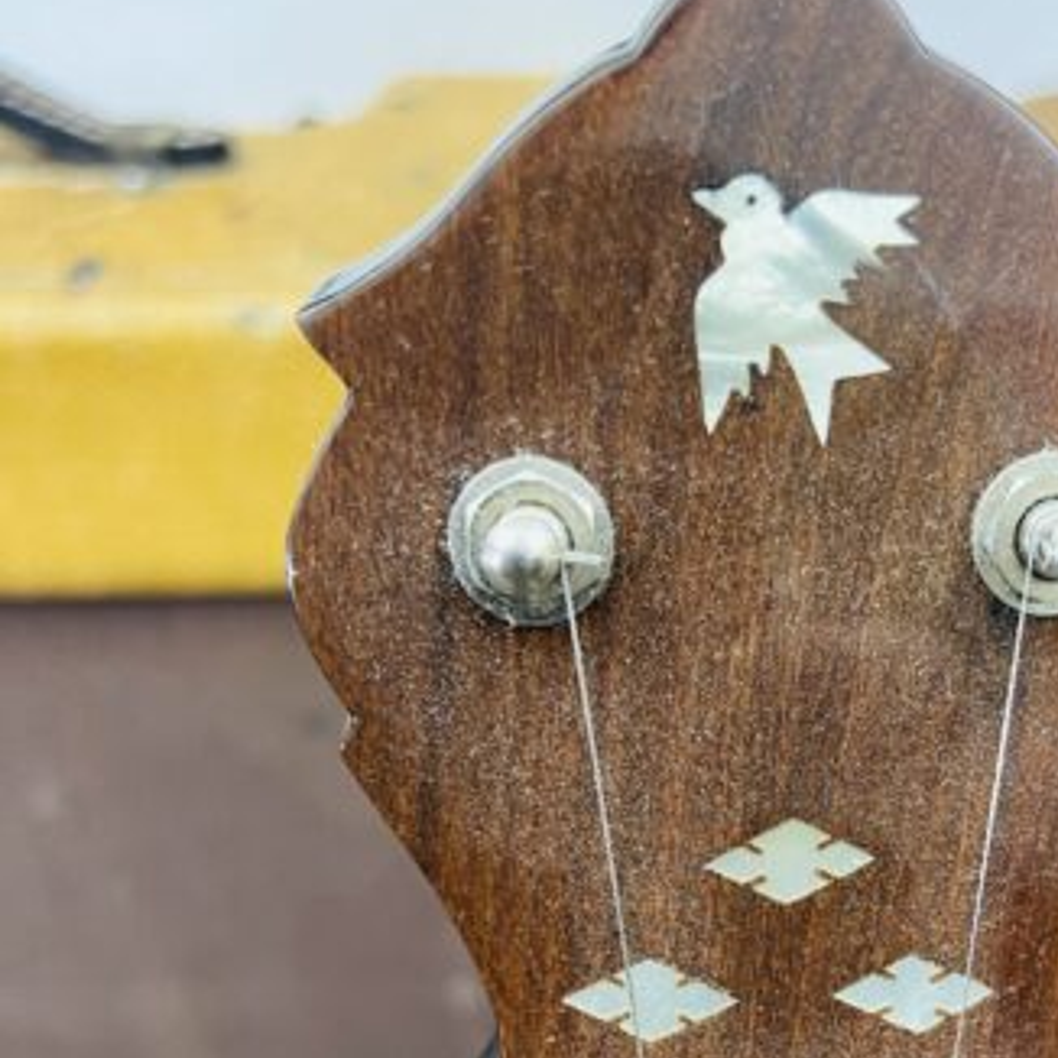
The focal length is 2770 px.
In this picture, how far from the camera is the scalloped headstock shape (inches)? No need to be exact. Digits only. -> 11
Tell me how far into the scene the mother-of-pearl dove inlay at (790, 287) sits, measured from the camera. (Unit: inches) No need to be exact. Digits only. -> 11
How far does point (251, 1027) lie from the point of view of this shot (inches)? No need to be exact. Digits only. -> 16
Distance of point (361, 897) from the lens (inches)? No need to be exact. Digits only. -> 16
